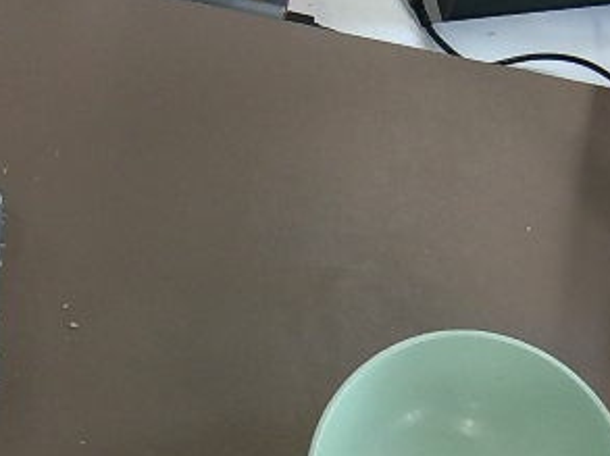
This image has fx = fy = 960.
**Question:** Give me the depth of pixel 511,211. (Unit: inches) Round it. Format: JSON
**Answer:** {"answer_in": 19}

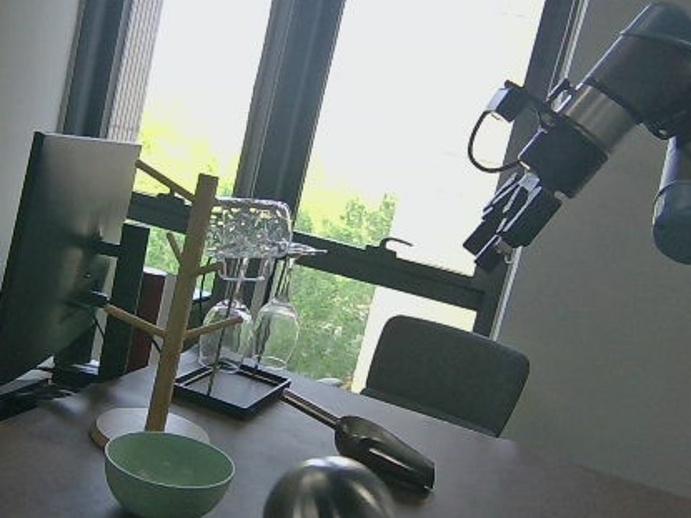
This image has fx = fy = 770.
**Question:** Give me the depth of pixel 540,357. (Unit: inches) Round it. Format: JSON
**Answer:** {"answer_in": 93}

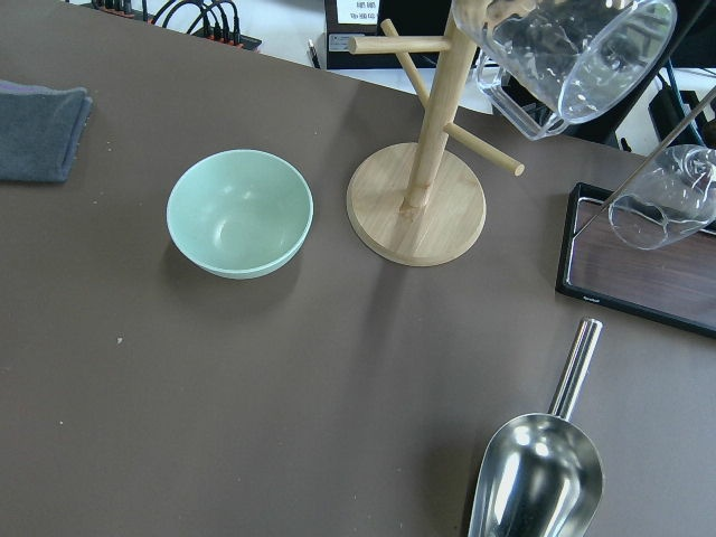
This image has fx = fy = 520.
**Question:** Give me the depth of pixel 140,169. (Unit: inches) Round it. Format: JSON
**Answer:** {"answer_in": 22}

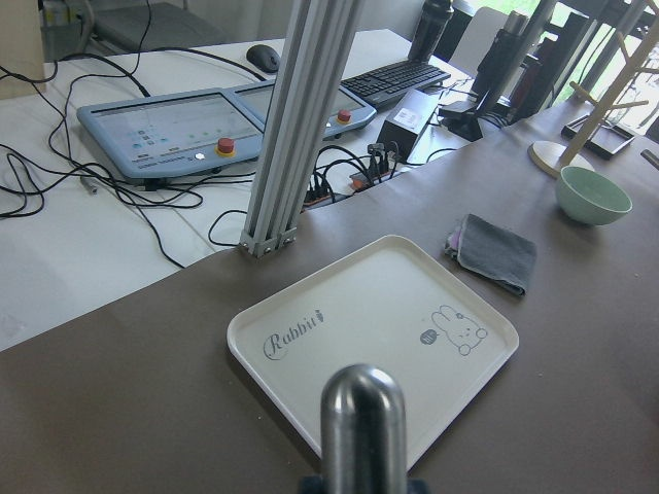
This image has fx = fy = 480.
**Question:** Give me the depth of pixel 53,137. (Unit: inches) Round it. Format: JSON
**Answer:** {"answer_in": 32}

